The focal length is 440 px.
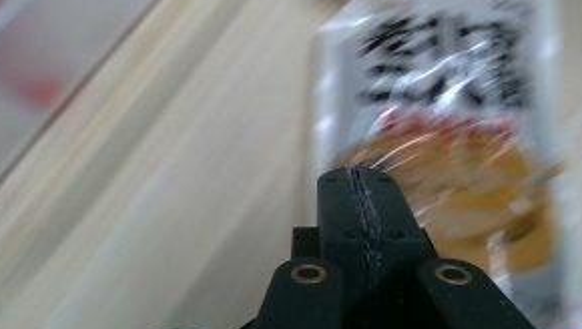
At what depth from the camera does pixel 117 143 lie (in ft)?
0.506

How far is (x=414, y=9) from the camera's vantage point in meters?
0.167

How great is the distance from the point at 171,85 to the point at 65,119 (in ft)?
0.126

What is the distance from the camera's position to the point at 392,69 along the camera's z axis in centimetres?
15.3

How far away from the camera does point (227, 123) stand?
157 mm

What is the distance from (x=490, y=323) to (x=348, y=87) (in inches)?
4.51

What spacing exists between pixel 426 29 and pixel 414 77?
22 mm

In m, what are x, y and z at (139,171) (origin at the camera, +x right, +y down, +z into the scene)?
(-0.051, 0.002, 0.151)

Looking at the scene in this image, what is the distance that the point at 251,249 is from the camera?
0.142 m

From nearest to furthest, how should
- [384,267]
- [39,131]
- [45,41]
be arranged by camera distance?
[384,267] < [45,41] < [39,131]

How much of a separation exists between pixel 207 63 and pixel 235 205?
0.056 meters

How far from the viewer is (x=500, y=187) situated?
0.452 feet

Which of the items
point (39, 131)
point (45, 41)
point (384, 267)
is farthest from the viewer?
point (39, 131)

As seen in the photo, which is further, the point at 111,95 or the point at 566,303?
the point at 111,95

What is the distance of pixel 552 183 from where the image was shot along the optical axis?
14.7 cm

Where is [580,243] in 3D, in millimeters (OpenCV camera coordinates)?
(99, 27, 142)

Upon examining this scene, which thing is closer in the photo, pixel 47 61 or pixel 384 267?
pixel 384 267

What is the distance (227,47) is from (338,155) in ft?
0.198

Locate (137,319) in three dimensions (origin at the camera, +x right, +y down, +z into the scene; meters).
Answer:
(-0.047, 0.048, 0.135)

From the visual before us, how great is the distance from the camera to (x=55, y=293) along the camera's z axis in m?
0.137

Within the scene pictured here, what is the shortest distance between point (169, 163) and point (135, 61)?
0.043 metres

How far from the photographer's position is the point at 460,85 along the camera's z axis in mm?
150
